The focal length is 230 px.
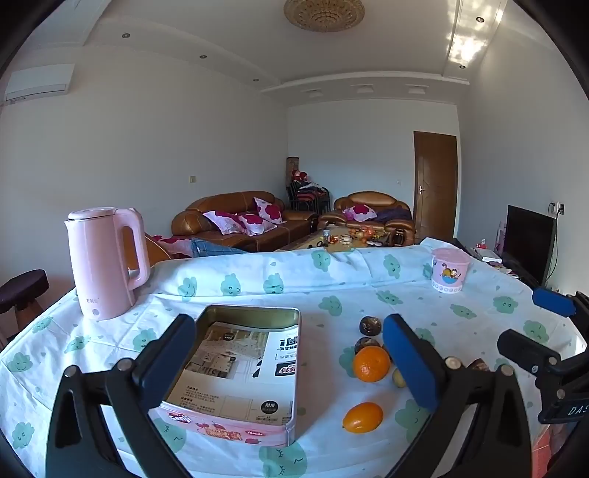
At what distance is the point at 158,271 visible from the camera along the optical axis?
460 millimetres

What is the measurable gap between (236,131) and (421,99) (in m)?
3.492

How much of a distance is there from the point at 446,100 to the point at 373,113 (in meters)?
1.573

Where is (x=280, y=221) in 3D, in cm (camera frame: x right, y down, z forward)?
(-10.8, -43.0, 324.2)

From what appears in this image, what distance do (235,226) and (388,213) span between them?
7.829ft

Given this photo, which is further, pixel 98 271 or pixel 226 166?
pixel 226 166

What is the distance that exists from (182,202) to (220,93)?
179.4cm

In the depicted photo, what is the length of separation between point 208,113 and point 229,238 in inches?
76.73

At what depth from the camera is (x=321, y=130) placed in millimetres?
4098

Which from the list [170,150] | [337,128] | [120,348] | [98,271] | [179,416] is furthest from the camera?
[337,128]

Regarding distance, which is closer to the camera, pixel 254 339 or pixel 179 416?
pixel 179 416

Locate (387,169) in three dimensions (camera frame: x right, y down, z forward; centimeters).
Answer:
(186.0, -154.2, 374.6)

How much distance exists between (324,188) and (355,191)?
61.8 centimetres

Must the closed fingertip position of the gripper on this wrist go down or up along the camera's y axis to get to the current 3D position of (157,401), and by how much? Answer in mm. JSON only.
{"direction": "down", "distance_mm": 23}

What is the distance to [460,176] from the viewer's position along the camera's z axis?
312.6cm

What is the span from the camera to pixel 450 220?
135.95 inches

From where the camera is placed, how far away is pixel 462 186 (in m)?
3.132

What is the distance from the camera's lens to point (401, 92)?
2.939 meters

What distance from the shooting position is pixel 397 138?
349.2 centimetres

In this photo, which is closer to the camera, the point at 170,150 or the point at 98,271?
the point at 98,271

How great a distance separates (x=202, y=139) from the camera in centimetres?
258.3

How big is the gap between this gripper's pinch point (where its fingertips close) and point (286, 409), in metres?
0.153

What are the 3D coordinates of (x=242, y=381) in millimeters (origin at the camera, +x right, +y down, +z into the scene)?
(-57, 161, 243)

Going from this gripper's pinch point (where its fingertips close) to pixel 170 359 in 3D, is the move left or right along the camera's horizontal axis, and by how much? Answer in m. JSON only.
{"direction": "left", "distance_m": 0.049}

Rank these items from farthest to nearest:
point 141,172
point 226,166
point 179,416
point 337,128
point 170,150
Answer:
point 337,128, point 226,166, point 170,150, point 141,172, point 179,416

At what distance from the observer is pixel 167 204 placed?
2303 millimetres

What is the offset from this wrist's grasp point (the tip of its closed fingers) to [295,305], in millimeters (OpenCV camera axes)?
(14, 68, 294)
